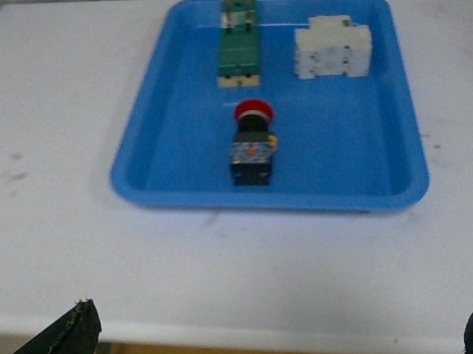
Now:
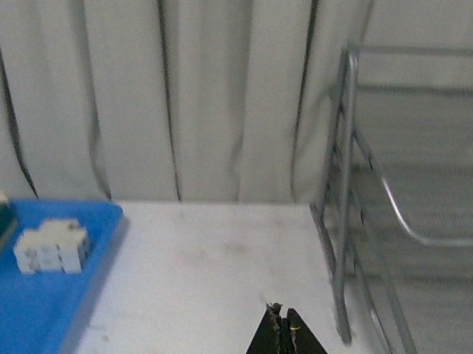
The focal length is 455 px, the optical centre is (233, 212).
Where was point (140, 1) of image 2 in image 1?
out of view
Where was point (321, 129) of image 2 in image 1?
out of view
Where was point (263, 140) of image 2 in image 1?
out of view
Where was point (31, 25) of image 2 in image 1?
out of view
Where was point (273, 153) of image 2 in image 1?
out of view
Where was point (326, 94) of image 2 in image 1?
out of view
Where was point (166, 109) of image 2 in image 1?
out of view
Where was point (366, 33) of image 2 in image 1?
out of view
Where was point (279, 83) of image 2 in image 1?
out of view
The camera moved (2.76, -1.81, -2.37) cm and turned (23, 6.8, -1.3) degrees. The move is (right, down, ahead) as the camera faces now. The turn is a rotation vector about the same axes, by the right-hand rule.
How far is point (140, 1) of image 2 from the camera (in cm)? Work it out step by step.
In image 1: out of view, so can't triangulate
Estimated depth ≈ 52.0 cm
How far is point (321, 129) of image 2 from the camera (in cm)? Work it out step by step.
In image 1: out of view, so can't triangulate
Estimated depth ≈ 60.4 cm
